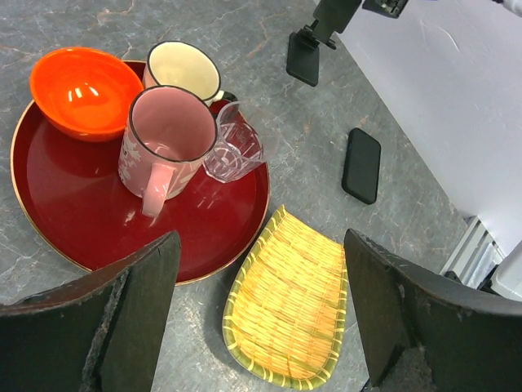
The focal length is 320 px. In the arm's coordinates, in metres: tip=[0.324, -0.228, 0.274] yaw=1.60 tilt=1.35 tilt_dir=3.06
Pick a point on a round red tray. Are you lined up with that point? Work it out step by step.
Round red tray: at (75, 200)
Going straight down, the gripper lands at: (161, 302)
Offset right in the image ~ -0.109 m
Offset up in the image ~ 0.101 m
Image right, in the arm's axes = (cos(yaw), sin(yaw)) = (cos(1.60), sin(1.60)) = (-0.029, 1.000)
Image up, in the arm's axes = (-sin(yaw), cos(yaw)) = (-1.000, -0.029)
Move = offset right * image right + offset up * image up = -0.109 * (-0.029, 1.000) + 0.101 * (-1.000, -0.029) = (-0.098, -0.112) m
Target = tip + move = (0.324, -0.228) + (-0.098, -0.112) = (0.226, -0.340) m
Length of the move = sqrt((-0.098)**2 + (-0.112)**2) = 0.149 m
Lined up (within 0.02 m)? 0.149 >= 0.02, so no
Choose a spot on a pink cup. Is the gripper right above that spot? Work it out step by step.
Pink cup: at (171, 130)
Going straight down, the gripper lands at: (161, 302)
Offset right in the image ~ -0.025 m (measured parallel to the ground, though from here the point appears right of the landing spot)
Offset up in the image ~ 0.186 m
Image right, in the arm's axes = (cos(yaw), sin(yaw)) = (cos(1.60), sin(1.60)) = (-0.029, 1.000)
Image up, in the arm's axes = (-sin(yaw), cos(yaw)) = (-1.000, -0.029)
Move = offset right * image right + offset up * image up = -0.025 * (-0.029, 1.000) + 0.186 * (-1.000, -0.029) = (-0.185, -0.030) m
Target = tip + move = (0.324, -0.228) + (-0.185, -0.030) = (0.139, -0.258) m
Length of the move = sqrt((-0.185)**2 + (-0.030)**2) = 0.187 m
Lined up (within 0.02 m)? 0.187 >= 0.02, so no
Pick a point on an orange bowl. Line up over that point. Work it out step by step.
Orange bowl: at (84, 89)
Going straight down, the gripper lands at: (161, 302)
Offset right in the image ~ -0.125 m
Offset up in the image ~ 0.225 m
Image right, in the arm's axes = (cos(yaw), sin(yaw)) = (cos(1.60), sin(1.60)) = (-0.029, 1.000)
Image up, in the arm's axes = (-sin(yaw), cos(yaw)) = (-1.000, -0.029)
Move = offset right * image right + offset up * image up = -0.125 * (-0.029, 1.000) + 0.225 * (-1.000, -0.029) = (-0.221, -0.132) m
Target = tip + move = (0.324, -0.228) + (-0.221, -0.132) = (0.103, -0.360) m
Length of the move = sqrt((-0.221)**2 + (-0.132)**2) = 0.257 m
Lined up to begin with (within 0.02 m)? 0.257 >= 0.02, so no
